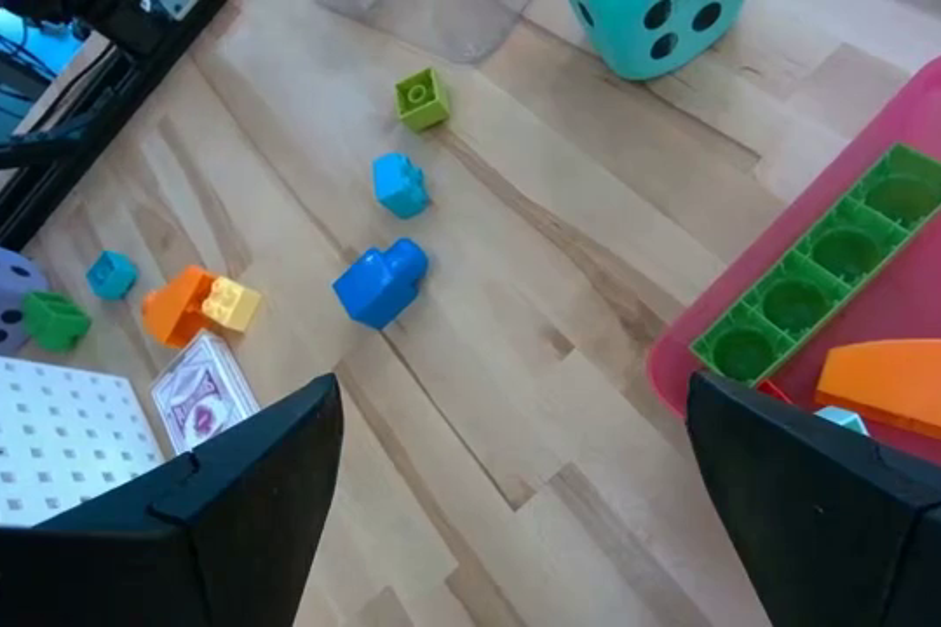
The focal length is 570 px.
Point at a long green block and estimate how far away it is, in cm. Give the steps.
Location: (809, 262)
Edges: (802, 236), (856, 290)
Apparent span = √((856 - 802)² + (290 - 236)²) = 76 px
True span ≈ 3.2 cm
Distance = focal length · true span / apparent span = 570 · 3.2 / 76 = 24.0 cm
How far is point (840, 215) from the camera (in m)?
0.250
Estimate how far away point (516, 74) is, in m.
0.391
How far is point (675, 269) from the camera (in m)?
0.309
